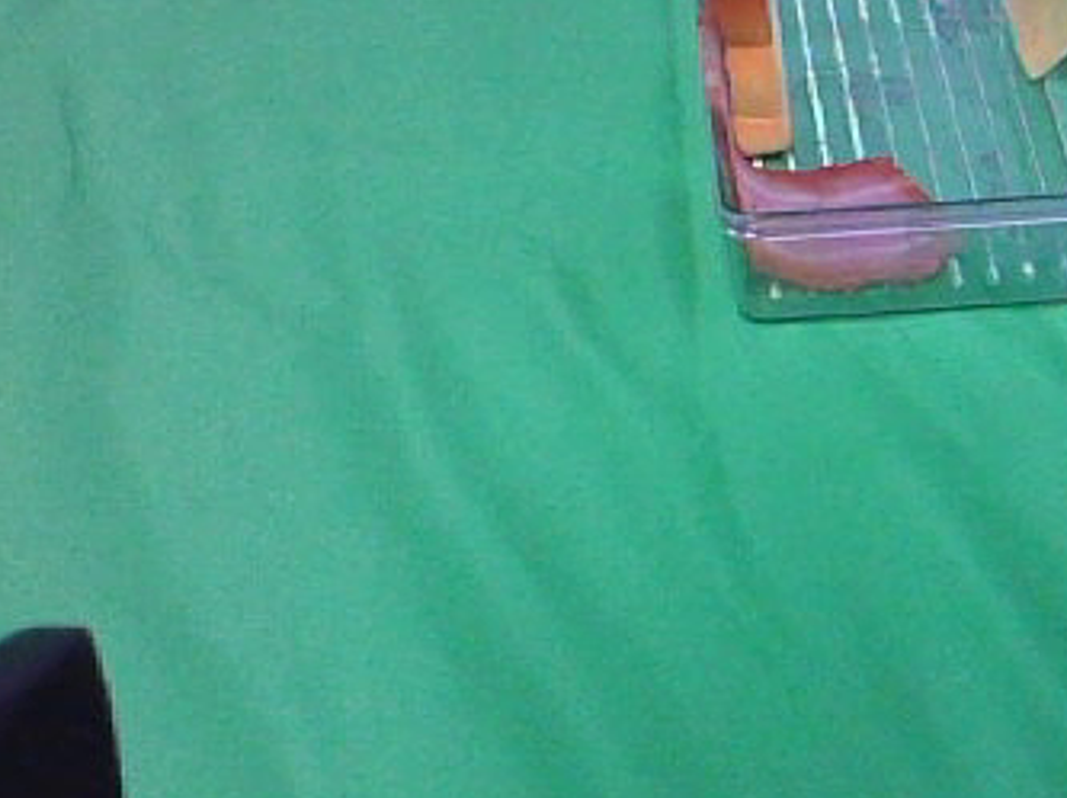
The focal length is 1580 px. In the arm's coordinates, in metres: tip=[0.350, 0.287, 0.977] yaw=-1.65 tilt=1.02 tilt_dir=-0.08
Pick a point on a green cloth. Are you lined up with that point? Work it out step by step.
Green cloth: pixel (687, 725)
Where the gripper would land, going straight down: below the picture
Error right in the picture ~ -0.008 m
Error up in the picture ~ 0.106 m
Picture right, in the arm's axes = (cos(yaw), sin(yaw)) = (cos(-1.65), sin(-1.65)) = (-0.079, -0.997)
Picture up, in the arm's axes = (-sin(yaw), cos(yaw)) = (0.997, -0.079)
Move = error right * picture right + error up * picture up = -0.008 * (-0.079, -0.997) + 0.106 * (0.997, -0.079) = (0.106, 0.000) m
Target = tip + move = (0.350, 0.287) + (0.106, 0.000) = (0.456, 0.287) m
Distance to move = sqrt(0.106**2 + 0.000**2) = 0.106 m
Lined up (within 0.02 m)? 0.106 >= 0.02, so no
